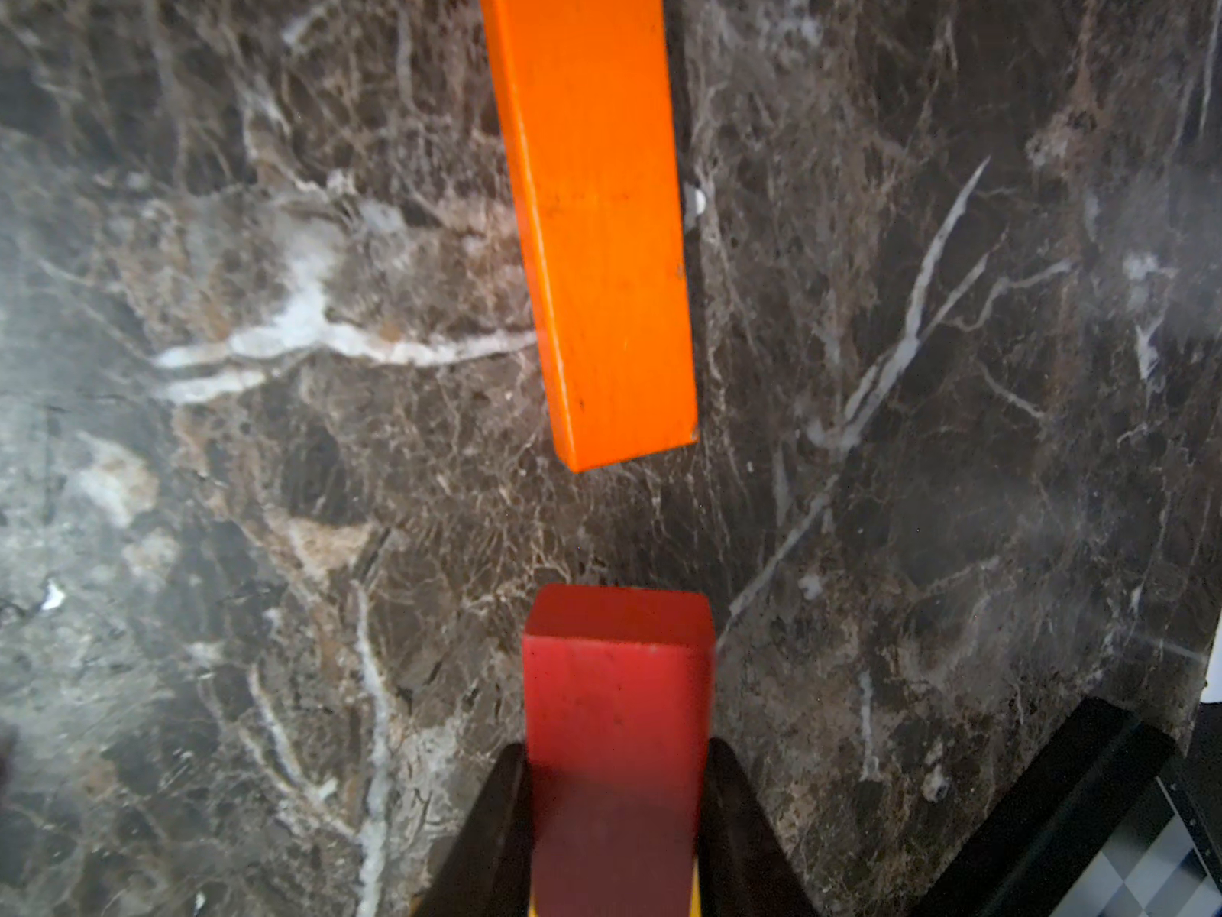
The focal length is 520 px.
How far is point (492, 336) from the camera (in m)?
0.105
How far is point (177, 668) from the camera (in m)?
0.101
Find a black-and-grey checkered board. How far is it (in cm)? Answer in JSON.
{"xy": [1144, 876], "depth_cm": 20.2}
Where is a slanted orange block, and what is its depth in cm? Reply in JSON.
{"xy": [579, 59], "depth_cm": 8.6}
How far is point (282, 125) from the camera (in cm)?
8.7
